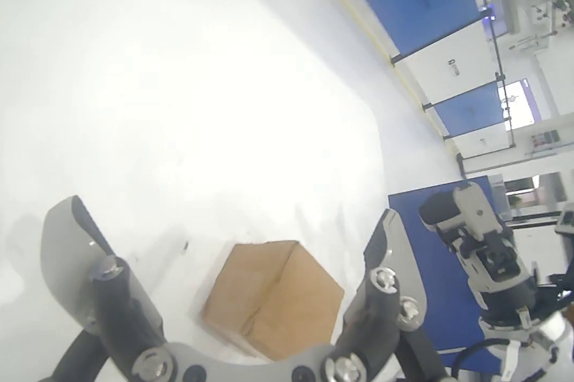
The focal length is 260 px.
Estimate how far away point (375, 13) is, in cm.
270.9
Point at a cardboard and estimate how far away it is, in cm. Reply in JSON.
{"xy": [272, 301], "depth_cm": 18.5}
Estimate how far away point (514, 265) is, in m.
0.226
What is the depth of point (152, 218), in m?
0.212
